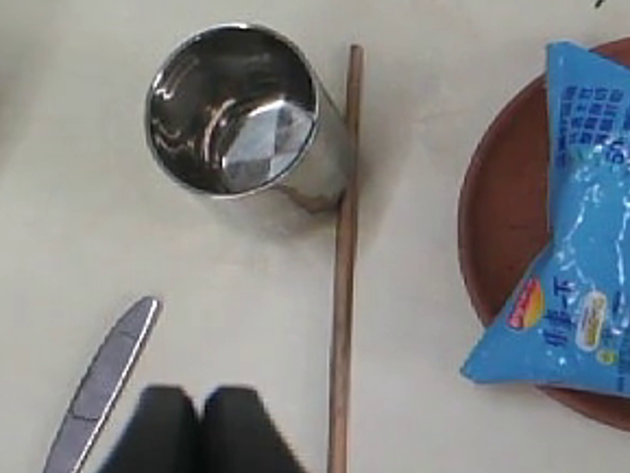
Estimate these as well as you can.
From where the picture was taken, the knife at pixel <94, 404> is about 456 millimeters away.
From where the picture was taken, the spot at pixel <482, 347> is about 407 millimeters away.
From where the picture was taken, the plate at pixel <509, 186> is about 430 millimeters away.
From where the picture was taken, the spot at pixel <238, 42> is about 399 millimeters away.
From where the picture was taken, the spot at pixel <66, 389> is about 462 millimeters away.
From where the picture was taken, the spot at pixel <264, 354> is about 448 millimeters away.
